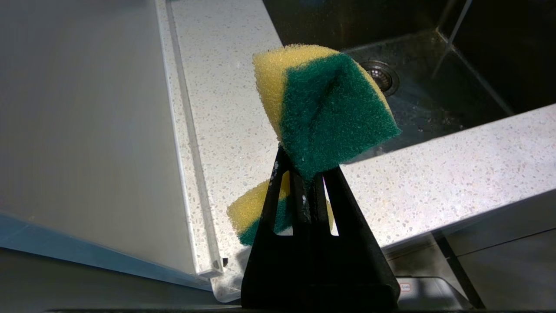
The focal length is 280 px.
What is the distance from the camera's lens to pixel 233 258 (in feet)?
0.933

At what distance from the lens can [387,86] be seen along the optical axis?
678mm

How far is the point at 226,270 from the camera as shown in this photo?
0.280 metres
